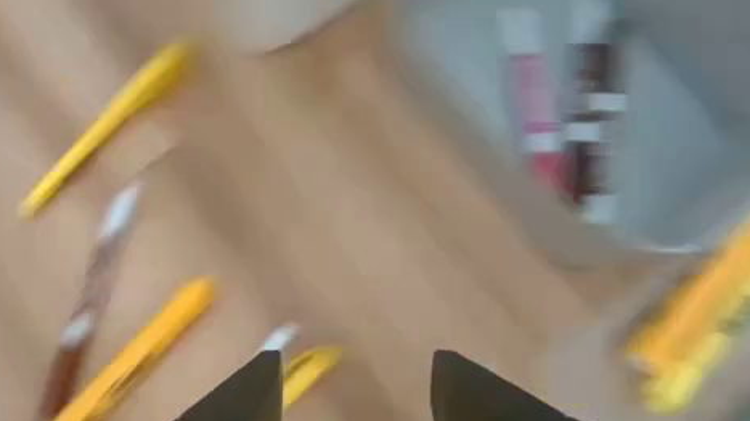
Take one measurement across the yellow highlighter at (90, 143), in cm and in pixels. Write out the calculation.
Actual span ~ 14.1 cm
Endpoints: (21, 213), (189, 45)
Apparent span = sqrt((189 - 21)**2 + (213 - 45)**2) = 238 px
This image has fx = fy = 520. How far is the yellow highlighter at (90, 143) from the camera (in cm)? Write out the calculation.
Depth = focal length * actual span / apparent span = 520 * 14.1 / 238 = 30.8 cm
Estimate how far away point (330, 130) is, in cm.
30.3
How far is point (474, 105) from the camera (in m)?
0.298
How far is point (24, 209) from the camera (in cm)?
30.4
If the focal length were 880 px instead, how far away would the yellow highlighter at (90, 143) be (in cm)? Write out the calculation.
Depth = focal length * actual span / apparent span = 880 * 14.1 / 238 = 52.1 cm
